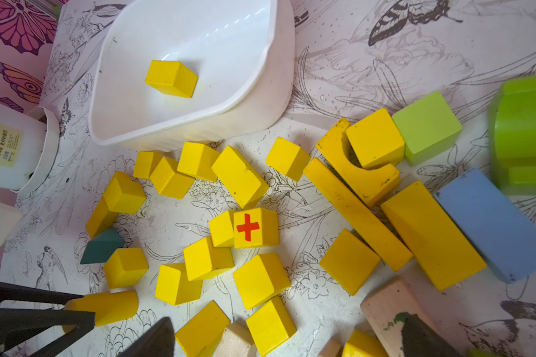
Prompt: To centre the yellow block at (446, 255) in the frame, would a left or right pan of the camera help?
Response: right

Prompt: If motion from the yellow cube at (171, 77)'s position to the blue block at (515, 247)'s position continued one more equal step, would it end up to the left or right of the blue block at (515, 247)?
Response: right

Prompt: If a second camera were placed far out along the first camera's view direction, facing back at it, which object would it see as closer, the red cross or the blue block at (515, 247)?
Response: the red cross

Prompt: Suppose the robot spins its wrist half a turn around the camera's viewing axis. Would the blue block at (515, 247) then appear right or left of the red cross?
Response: left

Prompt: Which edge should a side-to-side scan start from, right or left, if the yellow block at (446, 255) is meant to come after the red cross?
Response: left

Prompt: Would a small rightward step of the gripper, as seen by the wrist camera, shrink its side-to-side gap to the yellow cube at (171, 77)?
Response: no

